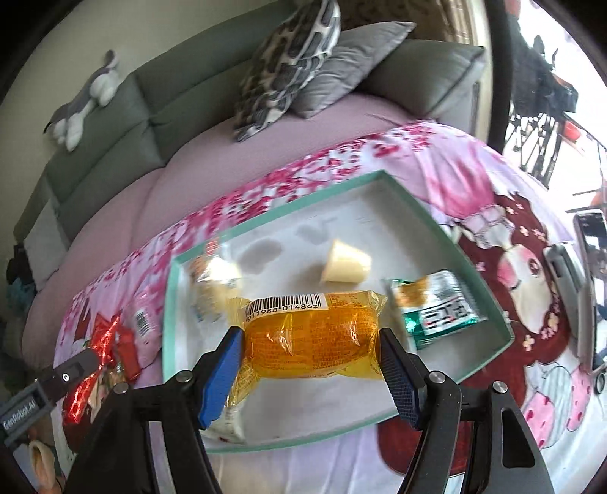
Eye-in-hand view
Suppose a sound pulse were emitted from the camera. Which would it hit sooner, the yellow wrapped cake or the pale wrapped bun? the yellow wrapped cake
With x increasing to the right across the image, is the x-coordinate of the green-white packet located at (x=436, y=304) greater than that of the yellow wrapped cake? yes
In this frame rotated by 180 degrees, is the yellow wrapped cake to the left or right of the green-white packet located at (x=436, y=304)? right
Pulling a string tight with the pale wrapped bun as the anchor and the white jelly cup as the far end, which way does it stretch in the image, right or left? right
